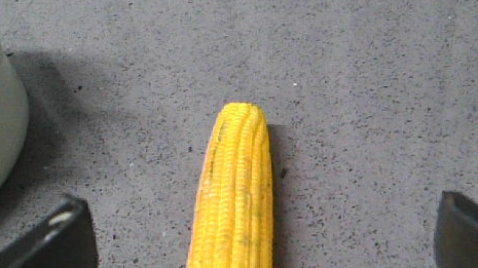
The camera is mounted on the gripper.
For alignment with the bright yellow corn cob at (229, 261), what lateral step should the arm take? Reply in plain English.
The left/right gap between the gripper fingers and the bright yellow corn cob measures 17 millimetres to the left.
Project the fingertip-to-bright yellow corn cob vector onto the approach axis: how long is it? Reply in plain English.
Only counting the approach direction, the bright yellow corn cob is forward of the fingertip plane by 129 millimetres.
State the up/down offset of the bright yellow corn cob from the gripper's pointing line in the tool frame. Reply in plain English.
In the gripper frame, the vertical correction needed to align with the bright yellow corn cob is 113 millimetres down.
